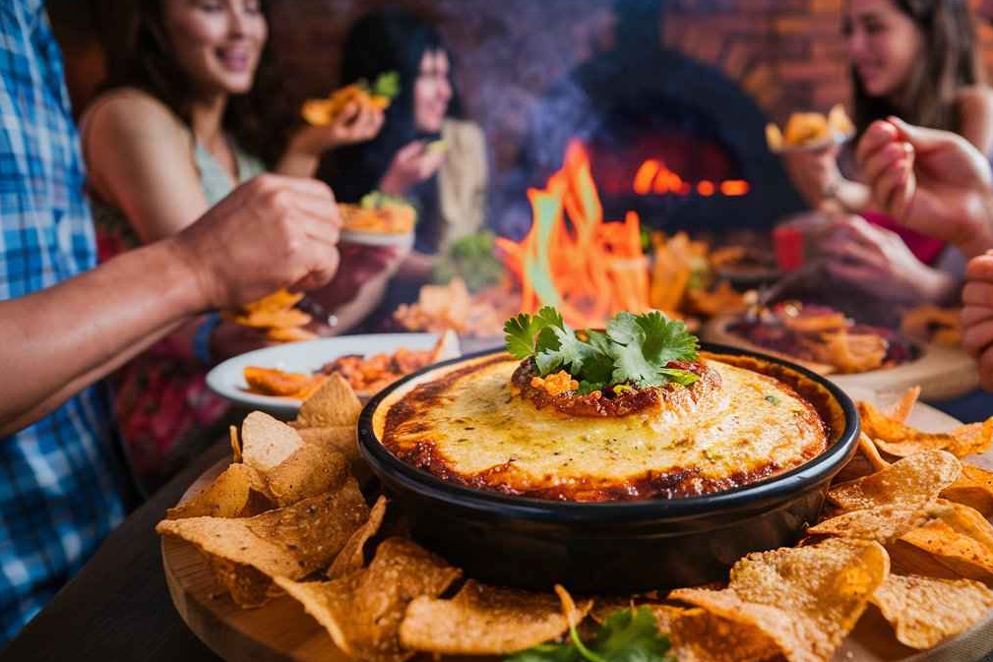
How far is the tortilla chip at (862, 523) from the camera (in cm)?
39.5
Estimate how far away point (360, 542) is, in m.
0.376
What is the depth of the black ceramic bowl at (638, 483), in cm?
36.3
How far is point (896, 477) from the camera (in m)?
0.425
